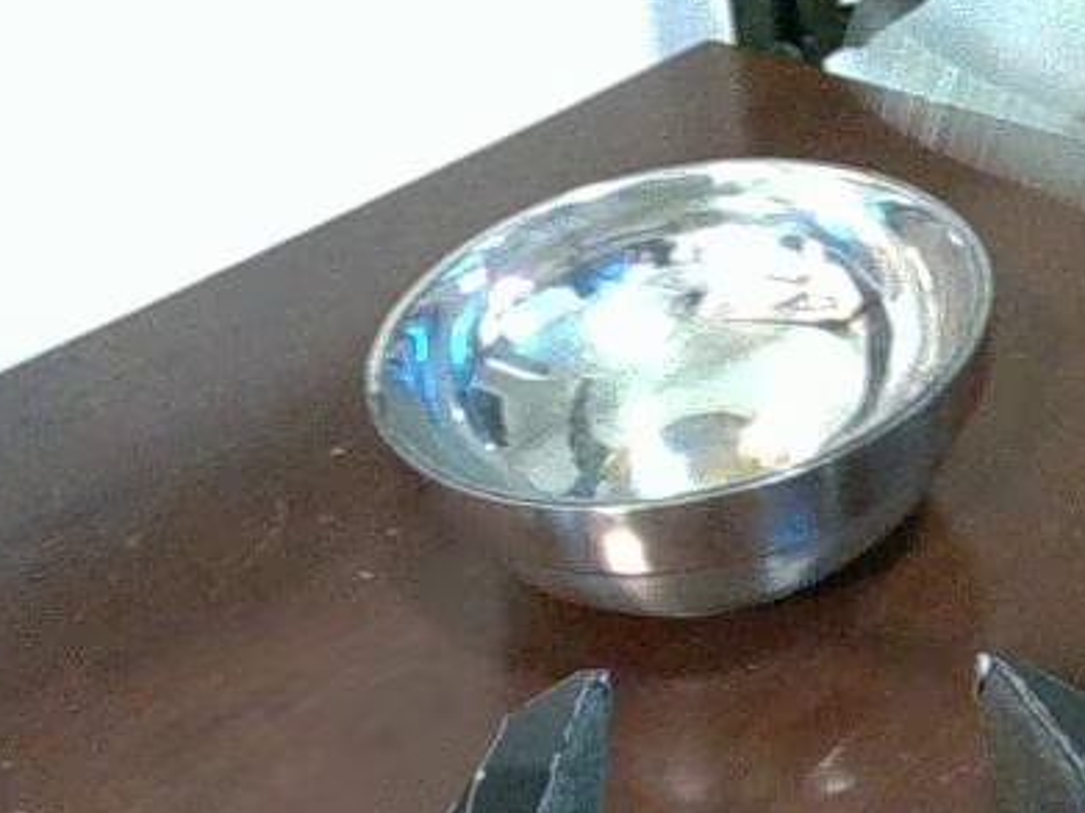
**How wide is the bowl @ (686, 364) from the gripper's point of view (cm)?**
14.7 cm

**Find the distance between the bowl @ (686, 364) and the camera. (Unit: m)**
0.339 m

